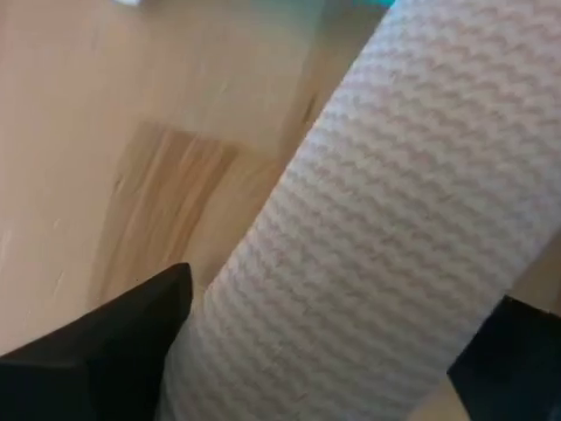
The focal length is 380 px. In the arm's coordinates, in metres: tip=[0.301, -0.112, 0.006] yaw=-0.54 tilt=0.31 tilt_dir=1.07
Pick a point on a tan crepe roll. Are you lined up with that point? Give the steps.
Tan crepe roll: at (386, 222)
Spot straight below the gripper: (307, 281)
Error right in the picture ≈ 0.011 m
Error up in the picture ≈ 0.019 m
Picture right, in the arm's axes = (cos(yaw), sin(yaw)) = (cos(-0.54), sin(-0.54)) = (0.858, -0.514)
Picture up, in the arm's axes = (-sin(yaw), cos(yaw)) = (0.514, 0.858)
Move = error right × picture right + error up × picture up = 0.011 × (0.858, -0.514) + 0.019 × (0.514, 0.858) = (0.019, 0.011) m
New position = tip + move = (0.301, -0.112) + (0.019, 0.011) = (0.320, -0.101) m
Length of the move = √(0.019² + 0.011²) = 0.022 m
Lined up (within 0.02 m)? 0.022 ≥ 0.02, so no
